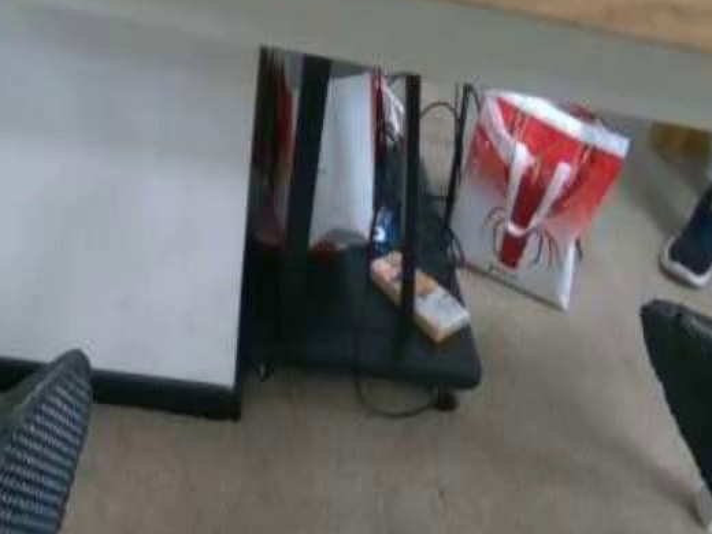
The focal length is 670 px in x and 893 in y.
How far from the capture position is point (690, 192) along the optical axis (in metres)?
2.076

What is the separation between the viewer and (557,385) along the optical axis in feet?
4.251

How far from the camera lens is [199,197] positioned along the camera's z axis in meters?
0.894

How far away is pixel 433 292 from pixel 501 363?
187 mm

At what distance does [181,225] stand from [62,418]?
0.831m

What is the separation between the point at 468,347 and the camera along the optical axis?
118.8 centimetres

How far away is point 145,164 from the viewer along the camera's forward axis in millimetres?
867

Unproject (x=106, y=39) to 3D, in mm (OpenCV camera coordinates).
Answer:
(-303, -207, 795)

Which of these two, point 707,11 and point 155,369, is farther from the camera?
point 155,369

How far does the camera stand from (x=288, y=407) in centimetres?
109.8

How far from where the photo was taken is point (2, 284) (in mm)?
914

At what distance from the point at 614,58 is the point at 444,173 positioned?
1554mm

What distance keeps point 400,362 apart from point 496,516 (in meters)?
0.237

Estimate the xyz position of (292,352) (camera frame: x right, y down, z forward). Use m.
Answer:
(-0.103, 0.107, 1.085)

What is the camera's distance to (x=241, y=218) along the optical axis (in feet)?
2.998

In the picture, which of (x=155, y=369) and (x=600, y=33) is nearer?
(x=600, y=33)

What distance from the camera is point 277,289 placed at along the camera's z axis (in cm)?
117.2

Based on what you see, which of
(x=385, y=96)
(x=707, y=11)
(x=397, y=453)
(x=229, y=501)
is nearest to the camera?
(x=707, y=11)

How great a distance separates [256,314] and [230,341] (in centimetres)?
12.8

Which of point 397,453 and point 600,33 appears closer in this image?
point 600,33

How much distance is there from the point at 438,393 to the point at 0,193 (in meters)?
0.750

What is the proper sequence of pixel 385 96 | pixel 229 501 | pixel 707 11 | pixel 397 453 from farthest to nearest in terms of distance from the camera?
pixel 385 96
pixel 397 453
pixel 229 501
pixel 707 11

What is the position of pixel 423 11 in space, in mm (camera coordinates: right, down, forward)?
(16, -44, 158)
